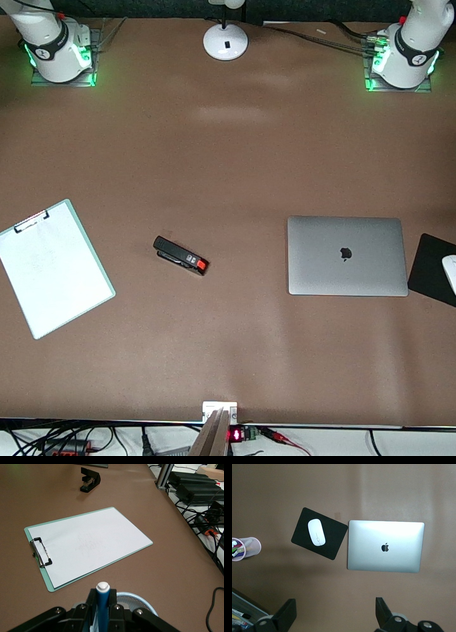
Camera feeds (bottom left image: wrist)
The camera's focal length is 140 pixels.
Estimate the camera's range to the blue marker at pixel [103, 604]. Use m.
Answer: 0.147 m, roughly.
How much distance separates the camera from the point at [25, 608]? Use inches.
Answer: It's 9.6 in away.
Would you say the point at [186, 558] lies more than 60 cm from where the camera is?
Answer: no
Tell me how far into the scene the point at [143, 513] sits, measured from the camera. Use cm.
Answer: Roughly 52.3 cm from the viewpoint.
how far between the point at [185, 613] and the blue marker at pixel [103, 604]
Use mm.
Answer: roughly 221 mm
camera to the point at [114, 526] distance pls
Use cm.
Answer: The point at [114, 526] sits about 44.1 cm away.
